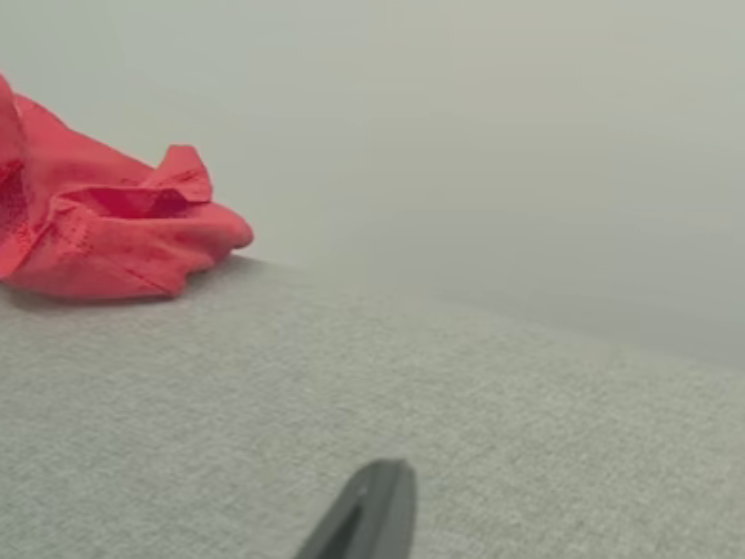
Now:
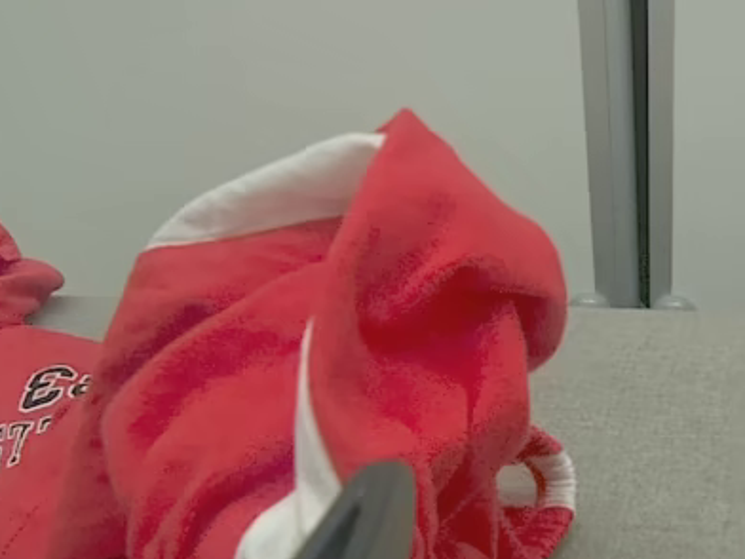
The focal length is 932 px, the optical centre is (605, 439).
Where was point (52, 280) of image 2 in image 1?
[237, 235]
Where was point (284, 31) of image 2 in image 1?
[571, 6]
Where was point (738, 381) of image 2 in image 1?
out of view
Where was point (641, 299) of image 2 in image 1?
out of view
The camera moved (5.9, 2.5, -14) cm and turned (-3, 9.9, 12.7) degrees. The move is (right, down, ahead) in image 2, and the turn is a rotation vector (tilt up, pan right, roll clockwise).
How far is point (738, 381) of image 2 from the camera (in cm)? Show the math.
Match in image 1: out of view, so can't triangulate
Estimated depth ≈ 36.9 cm
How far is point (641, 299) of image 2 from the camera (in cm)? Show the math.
Match in image 1: out of view, so can't triangulate
Estimated depth ≈ 76.9 cm
